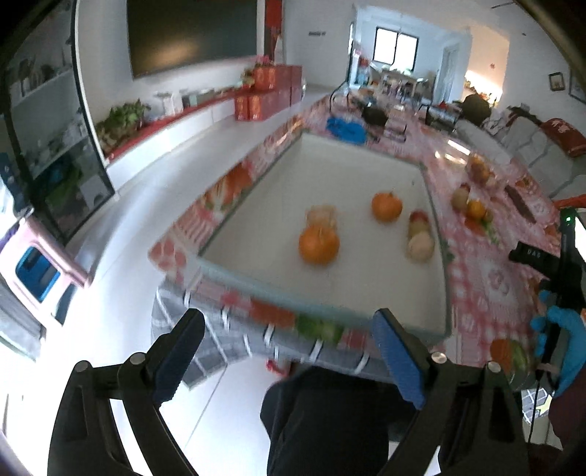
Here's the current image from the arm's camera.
camera range to the point at (336, 183): 30.0 cm
measured distance the point at (333, 137) to the point at (209, 153): 140.3 cm
straight-line distance the point at (278, 239) to the point at (178, 267): 10.2 cm
3D dist the point at (336, 183) to the point at (412, 151): 28.6 cm
the point at (278, 239) vs the point at (311, 188) nearer: The point at (278, 239)
proximity winner the point at (209, 153) vs the point at (178, 267): The point at (178, 267)
the point at (412, 151) distance from viewpoint: 42.5 cm
the point at (333, 137) distance to camera: 42.8 cm
